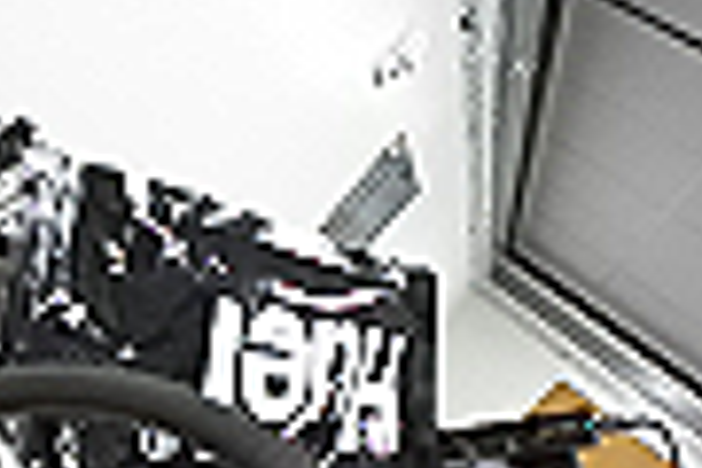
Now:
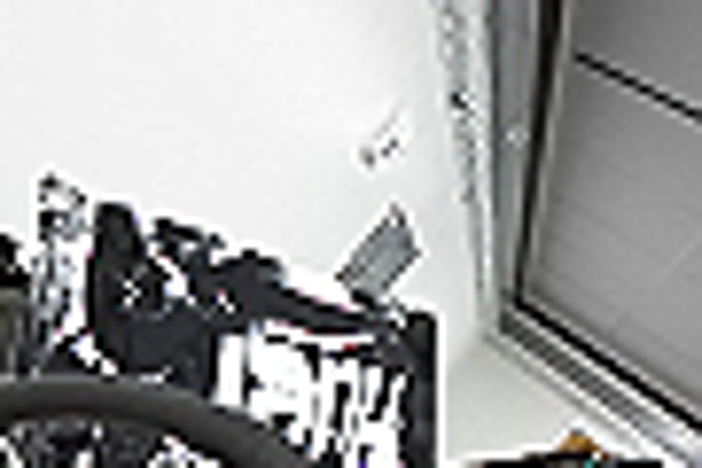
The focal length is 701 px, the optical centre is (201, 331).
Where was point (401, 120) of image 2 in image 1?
[411, 40]
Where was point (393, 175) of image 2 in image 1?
[401, 98]
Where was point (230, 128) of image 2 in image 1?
[244, 29]
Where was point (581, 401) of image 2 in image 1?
[570, 354]
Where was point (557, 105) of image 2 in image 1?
[564, 35]
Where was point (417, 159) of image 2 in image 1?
[424, 84]
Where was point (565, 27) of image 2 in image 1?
out of view
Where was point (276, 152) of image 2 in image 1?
[288, 61]
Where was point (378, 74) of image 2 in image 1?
out of view
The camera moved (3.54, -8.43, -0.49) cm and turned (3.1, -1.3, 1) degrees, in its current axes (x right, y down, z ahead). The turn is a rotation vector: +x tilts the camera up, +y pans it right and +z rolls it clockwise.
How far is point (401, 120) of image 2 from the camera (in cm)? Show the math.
Same point in image 1: (411, 40)
Lens distortion: small
Corrected for the turn = (411, 40) rotated by (-3.1, 1.3, -1) degrees = (419, 78)
Disparity in y = 78 - 120 = -42 px
Pixels from centre = 78 - 331 = -253 px
Depth = (focal length · move down - pixels from centre · move ahead) / disparity = (701 · (-8.43) - (-253) · (-0.49)) / (-42) = (-5909.43 - 123.97) / (-42) = -6033.4 / (-42) = 143.7 cm
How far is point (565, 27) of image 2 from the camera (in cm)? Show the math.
Same point in image 1: out of view, so can't triangulate
Estimated depth ≈ 167.3 cm
